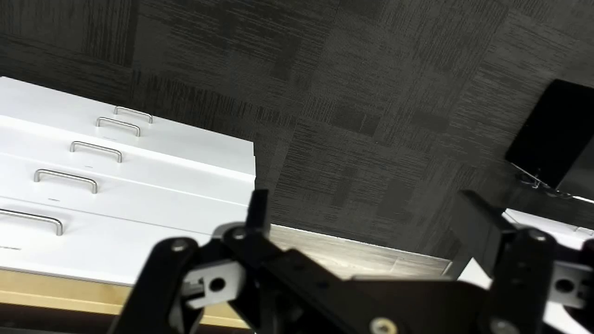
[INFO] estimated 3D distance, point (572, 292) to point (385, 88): 129.8cm
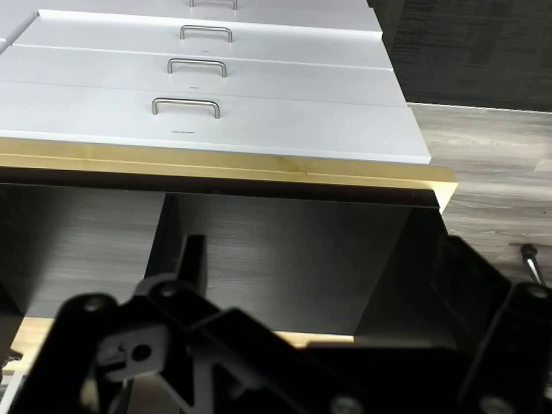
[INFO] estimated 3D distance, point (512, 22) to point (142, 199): 133.6cm
